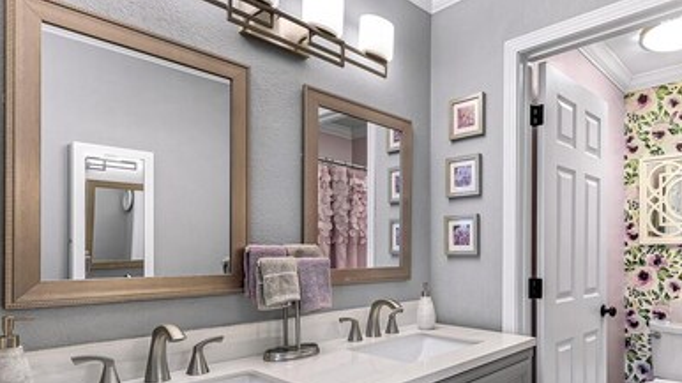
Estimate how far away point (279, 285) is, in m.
1.459
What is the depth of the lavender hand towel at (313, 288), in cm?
158.1
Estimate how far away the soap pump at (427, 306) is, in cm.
202.5
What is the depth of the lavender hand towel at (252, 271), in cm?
145.7
